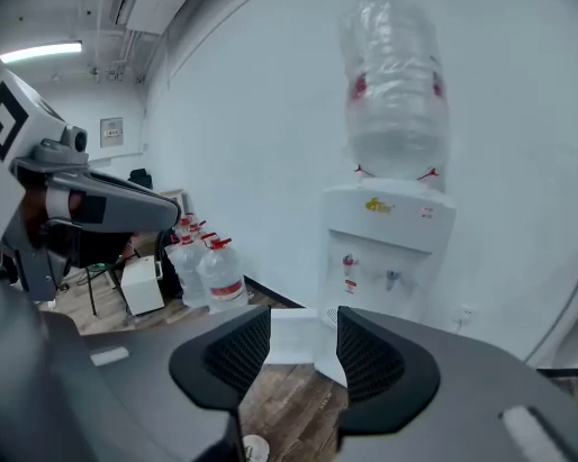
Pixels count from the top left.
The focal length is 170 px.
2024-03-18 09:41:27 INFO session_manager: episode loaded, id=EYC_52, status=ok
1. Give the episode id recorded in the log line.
EYC_52
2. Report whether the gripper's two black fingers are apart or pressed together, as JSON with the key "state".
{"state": "apart"}
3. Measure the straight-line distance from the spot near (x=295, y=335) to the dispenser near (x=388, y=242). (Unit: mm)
Best guess: 550 millimetres.
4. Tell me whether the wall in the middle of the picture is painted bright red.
No, that wall is a pale white.
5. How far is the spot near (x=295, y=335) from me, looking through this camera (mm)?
The depth is 637 millimetres.
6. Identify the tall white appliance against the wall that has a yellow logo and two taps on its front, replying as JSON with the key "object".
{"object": "water dispenser"}
